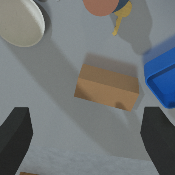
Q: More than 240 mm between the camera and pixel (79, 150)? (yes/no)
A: Yes
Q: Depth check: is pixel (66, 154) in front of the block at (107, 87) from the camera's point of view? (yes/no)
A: No
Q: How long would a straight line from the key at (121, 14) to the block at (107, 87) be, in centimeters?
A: Somewhere around 12 cm.
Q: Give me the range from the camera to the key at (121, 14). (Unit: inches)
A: Somewhere near 13 in.
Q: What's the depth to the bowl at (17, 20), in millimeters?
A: It's about 358 mm away.
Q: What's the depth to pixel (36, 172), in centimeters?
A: About 204 cm.
